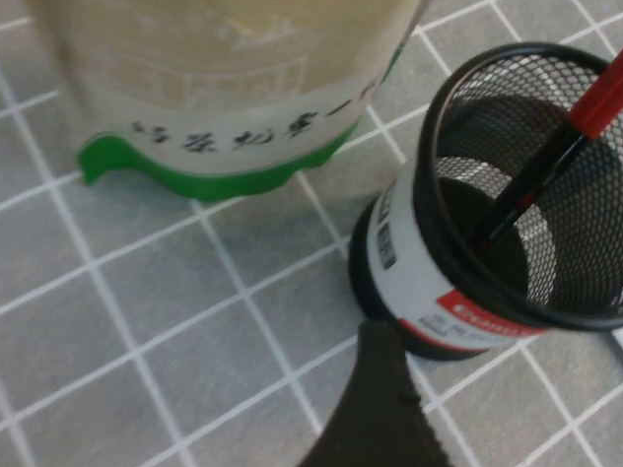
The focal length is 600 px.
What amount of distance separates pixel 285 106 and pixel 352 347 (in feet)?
0.35

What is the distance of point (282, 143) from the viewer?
218mm

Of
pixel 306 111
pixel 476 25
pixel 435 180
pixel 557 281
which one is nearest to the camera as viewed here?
pixel 435 180

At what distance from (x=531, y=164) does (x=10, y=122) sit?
0.21 m

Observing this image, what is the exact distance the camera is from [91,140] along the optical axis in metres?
0.22

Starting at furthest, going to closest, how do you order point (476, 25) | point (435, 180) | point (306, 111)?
1. point (476, 25)
2. point (306, 111)
3. point (435, 180)

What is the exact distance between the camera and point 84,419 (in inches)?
8.61

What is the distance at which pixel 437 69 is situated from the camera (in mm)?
303

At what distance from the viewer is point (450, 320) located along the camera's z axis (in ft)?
0.66

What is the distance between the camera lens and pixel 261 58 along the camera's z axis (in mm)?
162

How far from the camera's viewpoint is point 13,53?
262mm

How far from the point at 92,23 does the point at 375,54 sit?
89 mm

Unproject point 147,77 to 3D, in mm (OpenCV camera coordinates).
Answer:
(-45, -43, 167)

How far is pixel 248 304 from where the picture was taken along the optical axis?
24.4 centimetres

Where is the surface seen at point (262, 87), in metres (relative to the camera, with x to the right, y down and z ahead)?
(-0.014, -0.043, 0.176)

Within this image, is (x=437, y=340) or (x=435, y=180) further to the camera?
(x=437, y=340)

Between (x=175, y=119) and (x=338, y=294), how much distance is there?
10.5 centimetres

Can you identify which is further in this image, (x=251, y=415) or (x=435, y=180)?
(x=251, y=415)

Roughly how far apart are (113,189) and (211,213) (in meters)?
0.04

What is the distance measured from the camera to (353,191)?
0.889 ft

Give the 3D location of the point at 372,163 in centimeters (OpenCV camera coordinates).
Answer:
(2.8, -3.3, 27.8)

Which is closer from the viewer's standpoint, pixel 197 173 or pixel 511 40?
pixel 197 173

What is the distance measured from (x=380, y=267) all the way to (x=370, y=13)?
9.2 cm
